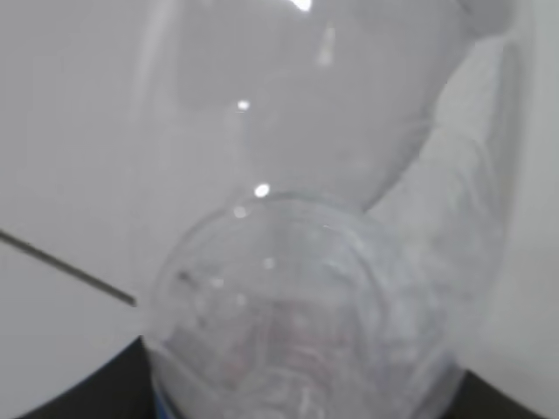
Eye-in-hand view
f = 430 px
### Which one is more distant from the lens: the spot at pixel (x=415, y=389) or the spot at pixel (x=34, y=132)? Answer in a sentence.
The spot at pixel (x=34, y=132) is the more distant one.

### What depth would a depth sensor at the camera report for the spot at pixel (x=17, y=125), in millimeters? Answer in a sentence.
The depth is 316 mm.

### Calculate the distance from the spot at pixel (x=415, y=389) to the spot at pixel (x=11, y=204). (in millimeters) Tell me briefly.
Straight line: 325 mm.

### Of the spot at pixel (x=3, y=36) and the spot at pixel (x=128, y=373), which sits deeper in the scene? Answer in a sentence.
The spot at pixel (x=3, y=36) is the farther one.

